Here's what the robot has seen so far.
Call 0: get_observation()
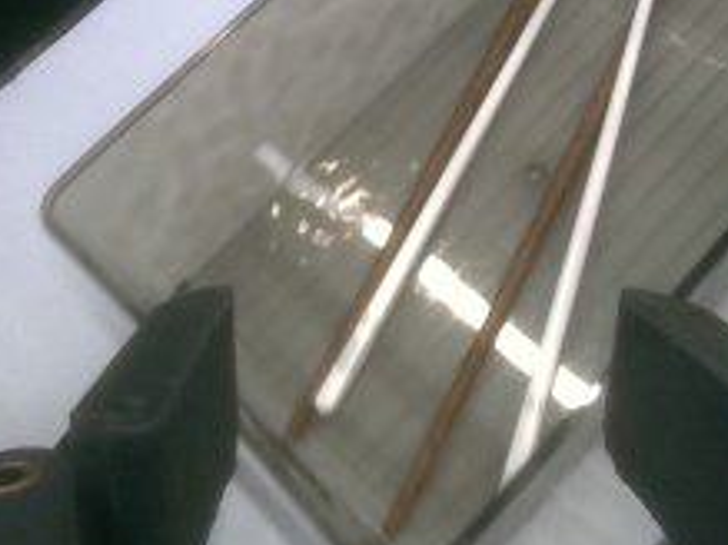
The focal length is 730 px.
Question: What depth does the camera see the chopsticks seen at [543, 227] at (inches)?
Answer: 9.9 inches.

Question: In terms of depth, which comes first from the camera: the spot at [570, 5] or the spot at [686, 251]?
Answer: The spot at [686, 251].

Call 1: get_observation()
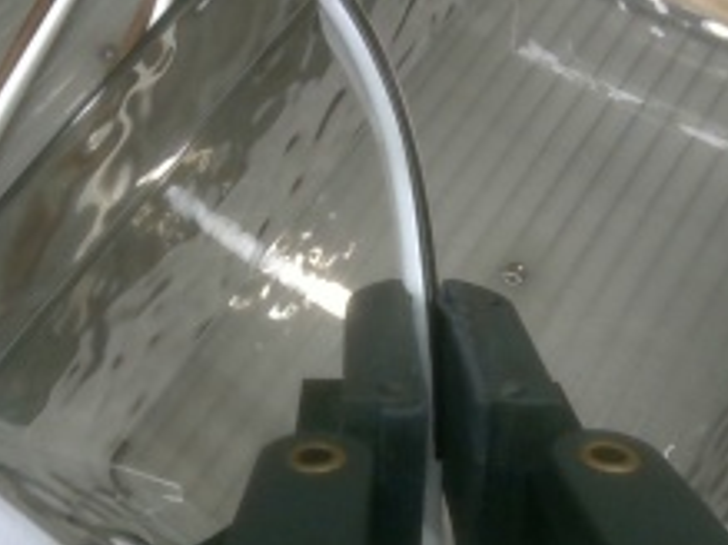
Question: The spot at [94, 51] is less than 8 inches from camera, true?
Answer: No.

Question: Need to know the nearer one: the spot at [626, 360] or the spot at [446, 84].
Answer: The spot at [626, 360].

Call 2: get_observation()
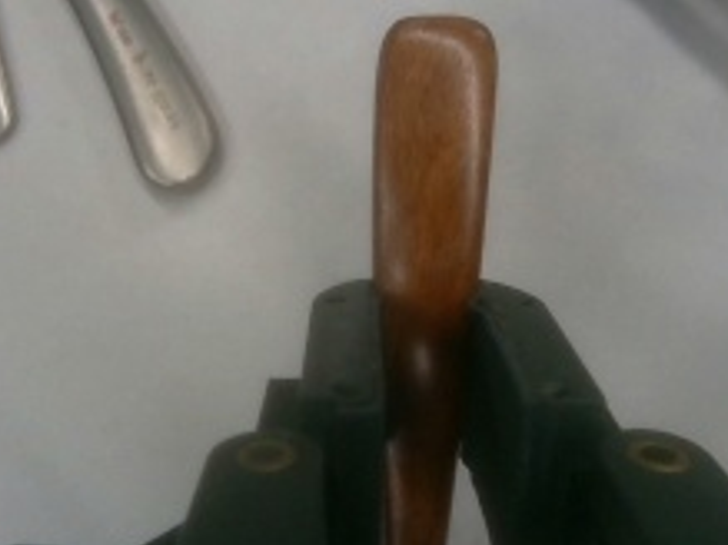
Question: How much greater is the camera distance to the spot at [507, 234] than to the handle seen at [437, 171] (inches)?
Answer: 2.7 inches.

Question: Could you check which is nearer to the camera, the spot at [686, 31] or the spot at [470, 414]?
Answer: The spot at [470, 414].

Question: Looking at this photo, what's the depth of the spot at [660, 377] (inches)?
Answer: 5.7 inches.

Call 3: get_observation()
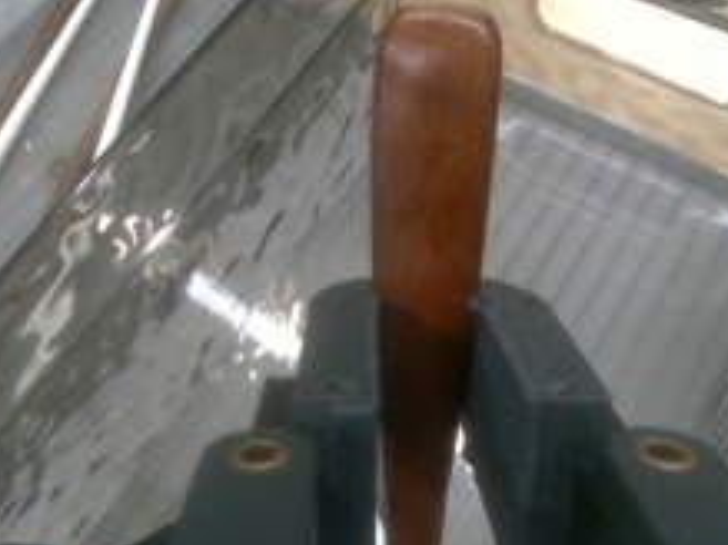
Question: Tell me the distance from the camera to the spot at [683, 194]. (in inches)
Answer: 10.6 inches.

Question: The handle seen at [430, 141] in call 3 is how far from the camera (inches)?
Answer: 3.2 inches.

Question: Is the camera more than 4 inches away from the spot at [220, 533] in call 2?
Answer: No.

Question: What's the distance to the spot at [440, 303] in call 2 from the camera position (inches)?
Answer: 3.4 inches.

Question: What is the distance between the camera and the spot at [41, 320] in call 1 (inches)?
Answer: 6.5 inches.

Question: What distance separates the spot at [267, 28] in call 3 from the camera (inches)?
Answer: 9.5 inches.

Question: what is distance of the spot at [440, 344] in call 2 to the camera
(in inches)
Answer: 3.4 inches.

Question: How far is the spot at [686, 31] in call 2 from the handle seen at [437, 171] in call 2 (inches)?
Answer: 3.9 inches.

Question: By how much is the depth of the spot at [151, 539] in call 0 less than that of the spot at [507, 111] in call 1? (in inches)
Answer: 7.6 inches.

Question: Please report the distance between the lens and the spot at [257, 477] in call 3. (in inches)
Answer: 2.5 inches.

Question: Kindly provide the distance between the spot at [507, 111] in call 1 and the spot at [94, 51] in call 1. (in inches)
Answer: 6.5 inches.

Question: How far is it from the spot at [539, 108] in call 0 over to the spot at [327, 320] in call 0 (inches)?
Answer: 4.4 inches.

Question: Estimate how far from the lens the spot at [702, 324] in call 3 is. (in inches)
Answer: 9.8 inches.

